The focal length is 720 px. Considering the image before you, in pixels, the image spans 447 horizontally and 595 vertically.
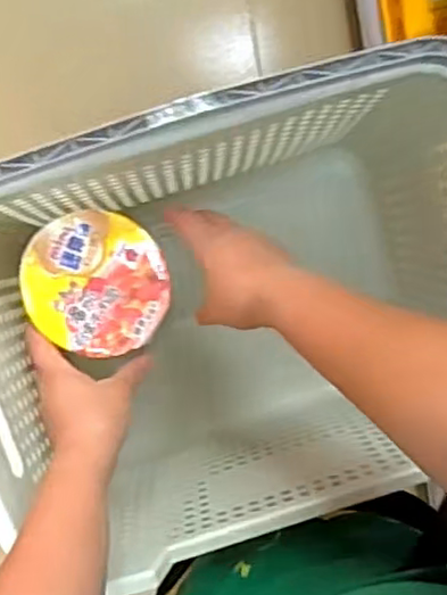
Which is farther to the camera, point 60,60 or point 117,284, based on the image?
point 60,60

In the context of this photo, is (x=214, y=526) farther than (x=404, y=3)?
No

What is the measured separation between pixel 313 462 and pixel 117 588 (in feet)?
0.612

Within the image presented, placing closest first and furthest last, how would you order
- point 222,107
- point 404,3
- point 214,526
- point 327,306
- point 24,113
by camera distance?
point 327,306 → point 222,107 → point 214,526 → point 404,3 → point 24,113

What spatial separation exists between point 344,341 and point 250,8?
89.8cm

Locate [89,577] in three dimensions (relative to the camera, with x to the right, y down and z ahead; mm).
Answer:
(-77, 161, 406)

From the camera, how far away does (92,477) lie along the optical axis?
455mm

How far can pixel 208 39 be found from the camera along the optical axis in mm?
1169

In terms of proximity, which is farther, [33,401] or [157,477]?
[157,477]

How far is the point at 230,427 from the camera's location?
742 millimetres

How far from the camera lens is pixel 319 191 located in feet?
2.388

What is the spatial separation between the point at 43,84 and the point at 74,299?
75.2 centimetres

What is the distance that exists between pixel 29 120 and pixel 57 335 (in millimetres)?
746

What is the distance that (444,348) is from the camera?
1.052 feet

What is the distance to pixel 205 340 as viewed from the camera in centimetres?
76.8

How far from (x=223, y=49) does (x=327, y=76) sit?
0.764 meters

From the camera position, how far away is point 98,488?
1.488 feet

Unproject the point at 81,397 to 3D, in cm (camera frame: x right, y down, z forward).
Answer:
(-9.8, 6.9, 49.7)

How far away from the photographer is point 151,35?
1.196 m

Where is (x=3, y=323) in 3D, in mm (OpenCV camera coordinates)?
(-164, 20, 548)

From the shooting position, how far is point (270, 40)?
3.800ft

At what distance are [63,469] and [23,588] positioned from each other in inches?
3.58

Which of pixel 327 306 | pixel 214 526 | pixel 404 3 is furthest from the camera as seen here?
pixel 404 3
